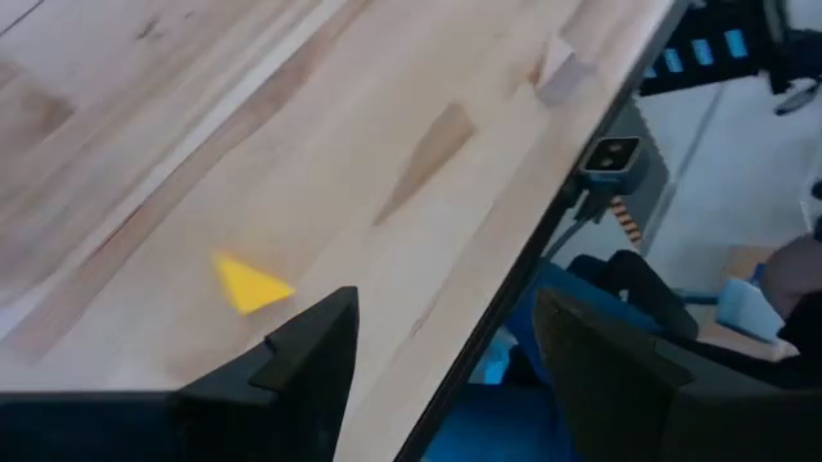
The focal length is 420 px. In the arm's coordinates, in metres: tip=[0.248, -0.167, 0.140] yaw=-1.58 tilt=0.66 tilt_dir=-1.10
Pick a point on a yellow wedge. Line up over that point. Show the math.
Yellow wedge: pixel (251, 282)
Going straight down, the gripper lands at: (277, 254)
Offset right in the picture ≈ -0.022 m
Offset up in the picture ≈ -0.010 m
Picture right, in the arm's axes = (cos(yaw), sin(yaw)) = (cos(-1.58), sin(-1.58)) = (-0.009, -1.000)
Picture up, in the arm's axes = (-sin(yaw), cos(yaw)) = (1.000, -0.009)
Move = offset right × picture right + offset up × picture up = -0.022 × (-0.009, -1.000) + (-0.010) × (1.000, -0.009) = (-0.010, 0.022) m
Goal = tip + move = (0.248, -0.167) + (-0.010, 0.022) = (0.238, -0.145) m
Distance to move = √((-0.010)² + 0.022²) = 0.024 m
Lined up to begin with (within 0.02 m)? 0.024 ≥ 0.02, so no
